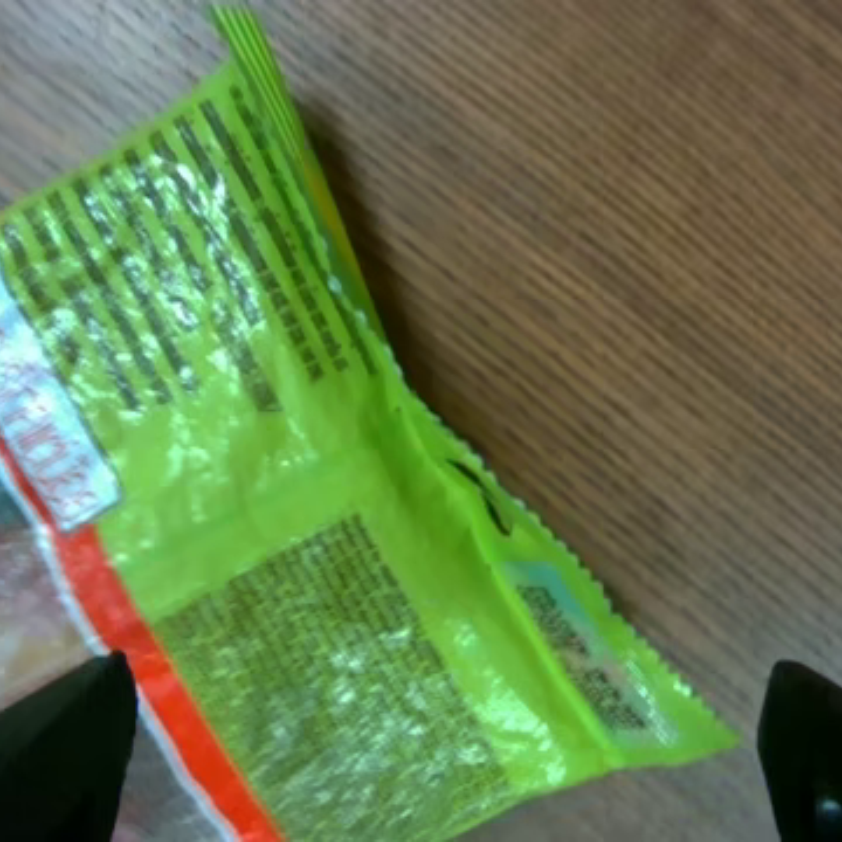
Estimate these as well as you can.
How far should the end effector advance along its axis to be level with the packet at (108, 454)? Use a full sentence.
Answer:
Ignoring sideways offset, the packet at (108, 454) is ahead of the fingertips along the gripper's axis by 0.038 m.
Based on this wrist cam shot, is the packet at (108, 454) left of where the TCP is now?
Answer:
yes
